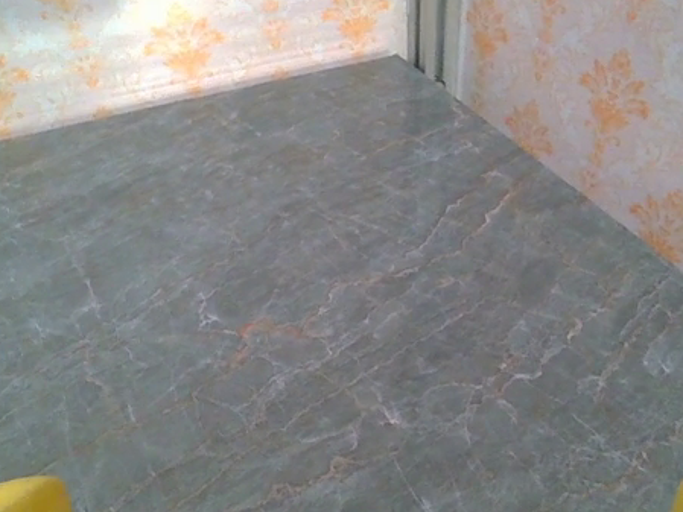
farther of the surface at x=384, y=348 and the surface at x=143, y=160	The surface at x=143, y=160
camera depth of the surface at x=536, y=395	0.235 meters
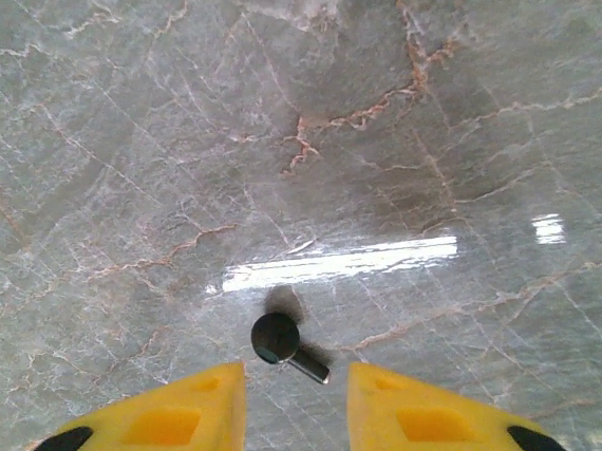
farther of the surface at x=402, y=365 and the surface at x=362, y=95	The surface at x=402, y=365
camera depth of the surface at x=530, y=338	0.120 meters
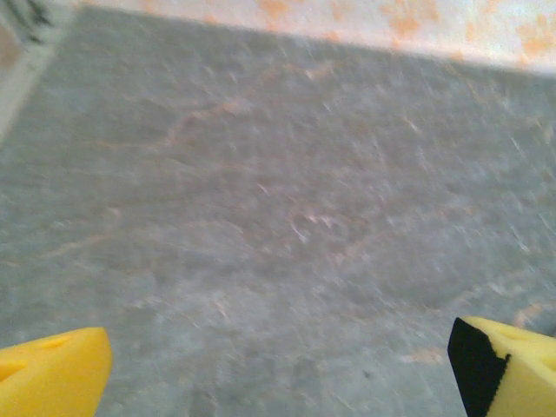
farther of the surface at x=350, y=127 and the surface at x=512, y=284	The surface at x=350, y=127
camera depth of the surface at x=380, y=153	0.318 meters
